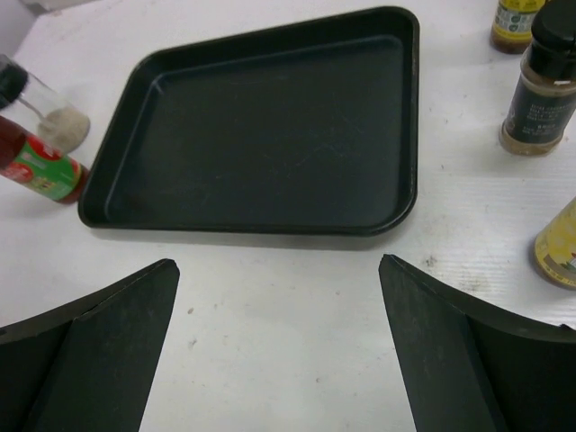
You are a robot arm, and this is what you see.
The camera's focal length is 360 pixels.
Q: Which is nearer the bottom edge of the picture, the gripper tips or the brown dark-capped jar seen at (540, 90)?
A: The gripper tips.
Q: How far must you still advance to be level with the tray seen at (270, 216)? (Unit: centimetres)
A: 12.4 cm.
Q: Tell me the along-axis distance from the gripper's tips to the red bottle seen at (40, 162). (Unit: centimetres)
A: 20.0 cm.
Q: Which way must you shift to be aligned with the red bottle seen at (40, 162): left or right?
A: Left.
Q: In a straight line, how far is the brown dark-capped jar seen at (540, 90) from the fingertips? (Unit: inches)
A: 7.5 in.
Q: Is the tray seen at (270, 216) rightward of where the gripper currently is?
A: No.
